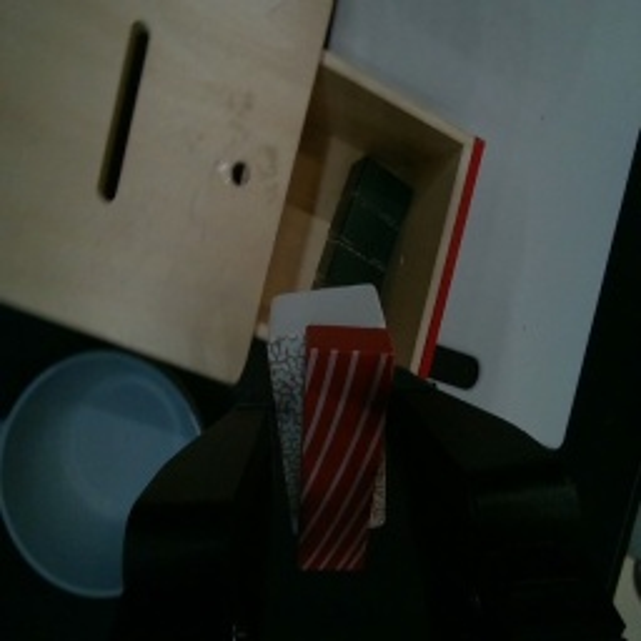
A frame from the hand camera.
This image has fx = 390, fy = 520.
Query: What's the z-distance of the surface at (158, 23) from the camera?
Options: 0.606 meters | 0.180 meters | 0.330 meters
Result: 0.180 meters
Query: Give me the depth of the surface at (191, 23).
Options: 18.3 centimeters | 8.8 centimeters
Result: 18.3 centimeters
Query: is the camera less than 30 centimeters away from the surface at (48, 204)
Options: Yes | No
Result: Yes
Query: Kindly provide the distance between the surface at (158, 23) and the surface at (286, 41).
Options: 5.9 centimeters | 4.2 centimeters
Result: 5.9 centimeters
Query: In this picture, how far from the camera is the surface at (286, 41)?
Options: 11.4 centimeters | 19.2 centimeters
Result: 19.2 centimeters
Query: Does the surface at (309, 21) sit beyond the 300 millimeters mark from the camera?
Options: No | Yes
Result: No
